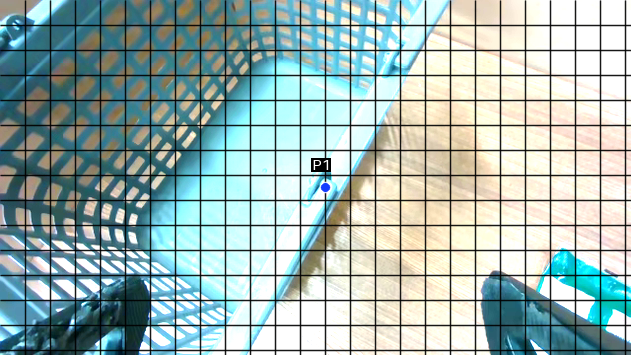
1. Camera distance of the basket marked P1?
191 millimeters
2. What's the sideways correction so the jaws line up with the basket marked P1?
6 millimeters right
